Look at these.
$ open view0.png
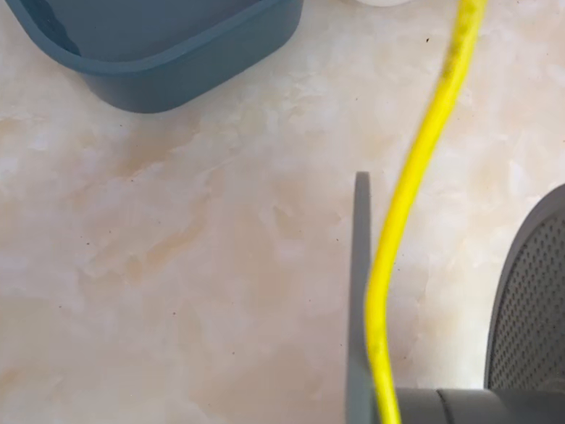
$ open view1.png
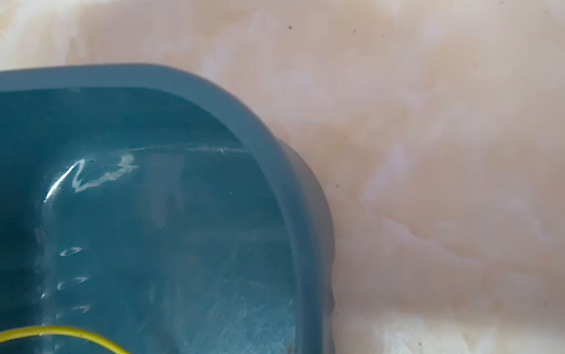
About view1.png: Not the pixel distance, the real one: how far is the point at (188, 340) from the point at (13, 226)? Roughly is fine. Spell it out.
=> Nine centimetres
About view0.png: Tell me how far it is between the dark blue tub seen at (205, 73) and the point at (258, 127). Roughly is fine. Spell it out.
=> Four centimetres
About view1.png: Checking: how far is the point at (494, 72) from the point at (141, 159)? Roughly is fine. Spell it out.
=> Fourteen centimetres
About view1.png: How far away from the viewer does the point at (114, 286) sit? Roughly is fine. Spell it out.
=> Eighteen centimetres
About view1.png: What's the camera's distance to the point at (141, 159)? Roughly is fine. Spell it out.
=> Seventeen centimetres
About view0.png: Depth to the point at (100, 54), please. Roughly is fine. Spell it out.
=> Thirty-two centimetres
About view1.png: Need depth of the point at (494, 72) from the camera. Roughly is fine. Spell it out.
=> Thirteen centimetres
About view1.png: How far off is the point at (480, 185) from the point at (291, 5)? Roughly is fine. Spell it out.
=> Ten centimetres
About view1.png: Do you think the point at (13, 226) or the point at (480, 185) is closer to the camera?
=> The point at (480, 185)
